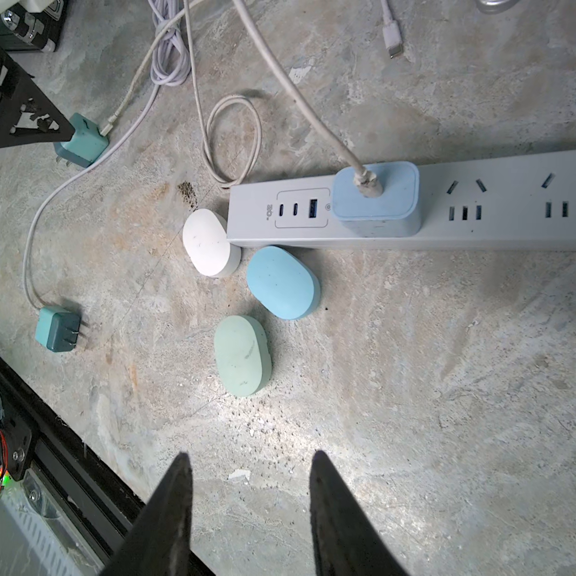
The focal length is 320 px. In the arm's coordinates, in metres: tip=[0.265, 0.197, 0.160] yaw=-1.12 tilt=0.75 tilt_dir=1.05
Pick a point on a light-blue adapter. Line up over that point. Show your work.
Light-blue adapter: pixel (374, 198)
Where the gripper would land: (348, 388)
Error right in the image ≈ 0.031 m
Error up in the image ≈ 0.101 m
Image right, in the arm's axes = (cos(yaw), sin(yaw)) = (cos(-1.12), sin(-1.12)) = (0.436, -0.900)
Image up, in the arm's axes = (-sin(yaw), cos(yaw)) = (0.900, 0.436)
Move = error right * image right + error up * image up = 0.031 * (0.436, -0.900) + 0.101 * (0.900, 0.436) = (0.104, 0.016) m
Target = tip + move = (0.265, 0.197) + (0.104, 0.016) = (0.369, 0.213) m
Length of the move = sqrt(0.104^2 + 0.016^2) = 0.105 m
Lined up before moving (within 0.02 m)? 0.105 >= 0.02, so no
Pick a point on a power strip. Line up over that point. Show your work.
Power strip: pixel (522, 210)
Where the gripper would land: (348, 388)
Error right in the image ≈ 0.099 m
Error up in the image ≈ 0.097 m
Image right, in the arm's axes = (cos(yaw), sin(yaw)) = (cos(-1.12), sin(-1.12)) = (0.436, -0.900)
Image up, in the arm's axes = (-sin(yaw), cos(yaw)) = (0.900, 0.436)
Move = error right * image right + error up * image up = 0.099 * (0.436, -0.900) + 0.097 * (0.900, 0.436) = (0.130, -0.047) m
Target = tip + move = (0.265, 0.197) + (0.130, -0.047) = (0.395, 0.150) m
Length of the move = sqrt(0.130^2 + (-0.047)^2) = 0.138 m
Lined up before moving (within 0.02 m)? 0.138 >= 0.02, so no
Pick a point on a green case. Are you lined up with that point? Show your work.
Green case: pixel (243, 355)
Where the gripper would land: (348, 388)
Error right in the image ≈ -0.071 m
Error up in the image ≈ 0.021 m
Image right, in the arm's axes = (cos(yaw), sin(yaw)) = (cos(-1.12), sin(-1.12)) = (0.436, -0.900)
Image up, in the arm's axes = (-sin(yaw), cos(yaw)) = (0.900, 0.436)
Move = error right * image right + error up * image up = -0.071 * (0.436, -0.900) + 0.021 * (0.900, 0.436) = (-0.012, 0.073) m
Target = tip + move = (0.265, 0.197) + (-0.012, 0.073) = (0.253, 0.270) m
Length of the move = sqrt((-0.012)^2 + 0.073^2) = 0.074 m
Lined up (within 0.02 m)? 0.074 >= 0.02, so no
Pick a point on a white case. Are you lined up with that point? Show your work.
White case: pixel (210, 242)
Where the gripper would land: (348, 388)
Error right in the image ≈ -0.102 m
Error up in the image ≈ 0.107 m
Image right, in the arm's axes = (cos(yaw), sin(yaw)) = (cos(-1.12), sin(-1.12)) = (0.436, -0.900)
Image up, in the arm's axes = (-sin(yaw), cos(yaw)) = (0.900, 0.436)
Move = error right * image right + error up * image up = -0.102 * (0.436, -0.900) + 0.107 * (0.900, 0.436) = (0.052, 0.138) m
Target = tip + move = (0.265, 0.197) + (0.052, 0.138) = (0.317, 0.335) m
Length of the move = sqrt(0.052^2 + 0.138^2) = 0.147 m
Lined up (within 0.02 m)? 0.147 >= 0.02, so no
